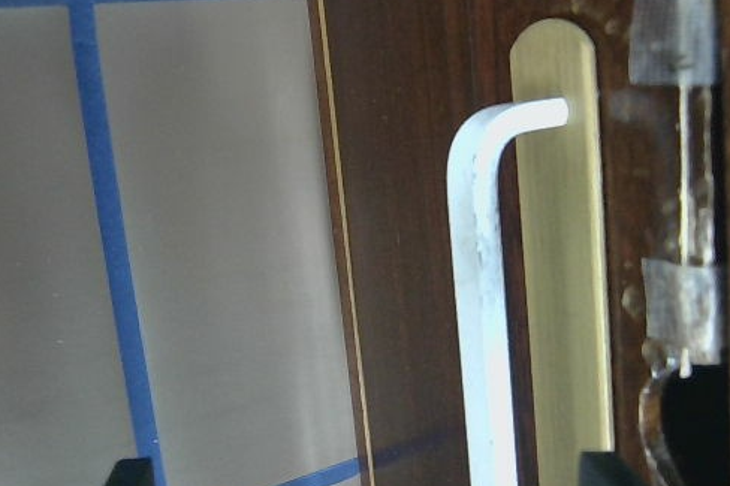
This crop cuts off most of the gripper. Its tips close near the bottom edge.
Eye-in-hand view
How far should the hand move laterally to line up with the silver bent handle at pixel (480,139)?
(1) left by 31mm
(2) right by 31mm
2

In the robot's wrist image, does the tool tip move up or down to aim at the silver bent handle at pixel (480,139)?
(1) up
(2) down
1

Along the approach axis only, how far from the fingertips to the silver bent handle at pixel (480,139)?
24mm.

